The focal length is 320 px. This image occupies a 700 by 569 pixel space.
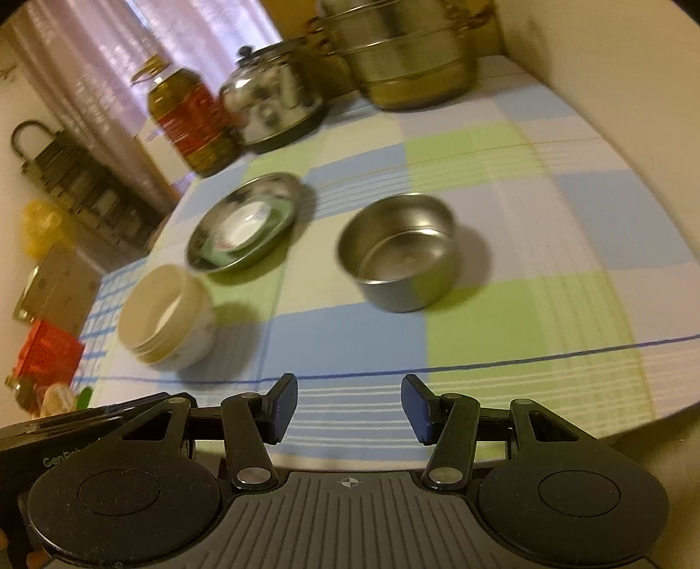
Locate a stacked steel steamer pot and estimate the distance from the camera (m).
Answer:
(406, 52), 0.416 m

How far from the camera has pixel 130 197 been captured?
79.19 inches

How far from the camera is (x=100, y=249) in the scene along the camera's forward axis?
1.726m

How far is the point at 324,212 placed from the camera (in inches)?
17.18

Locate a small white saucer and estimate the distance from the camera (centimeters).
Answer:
(242, 224), 50.3 centimeters

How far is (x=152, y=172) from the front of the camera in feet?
6.122

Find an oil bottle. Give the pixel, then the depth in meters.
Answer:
(192, 127), 0.617 meters

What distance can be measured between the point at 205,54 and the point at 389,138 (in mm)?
1511

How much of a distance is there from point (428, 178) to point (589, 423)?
0.336 m

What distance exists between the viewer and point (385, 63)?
447 millimetres

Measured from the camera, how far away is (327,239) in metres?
0.400

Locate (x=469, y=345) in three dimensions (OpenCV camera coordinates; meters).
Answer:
(0.098, 0.035, 0.250)

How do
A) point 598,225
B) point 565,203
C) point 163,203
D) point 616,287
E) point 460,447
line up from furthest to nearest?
point 163,203, point 565,203, point 598,225, point 616,287, point 460,447

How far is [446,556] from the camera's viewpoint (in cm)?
3.6

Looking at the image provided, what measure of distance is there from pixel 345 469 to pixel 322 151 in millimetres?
521

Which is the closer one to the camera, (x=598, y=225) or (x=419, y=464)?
(x=419, y=464)

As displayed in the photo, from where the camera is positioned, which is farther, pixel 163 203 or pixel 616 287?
pixel 163 203

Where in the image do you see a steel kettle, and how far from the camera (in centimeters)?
(271, 105), 58.2 centimeters

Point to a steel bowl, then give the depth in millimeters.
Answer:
(400, 251), 335 millimeters

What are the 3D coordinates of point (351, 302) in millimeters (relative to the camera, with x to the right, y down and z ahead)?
(4, 0, 327)

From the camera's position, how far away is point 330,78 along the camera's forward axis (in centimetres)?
67.0

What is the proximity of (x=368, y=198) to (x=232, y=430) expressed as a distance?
1.257ft

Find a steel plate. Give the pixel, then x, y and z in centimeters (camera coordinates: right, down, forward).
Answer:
[284, 192], at (-10.0, -17.1, 48.3)
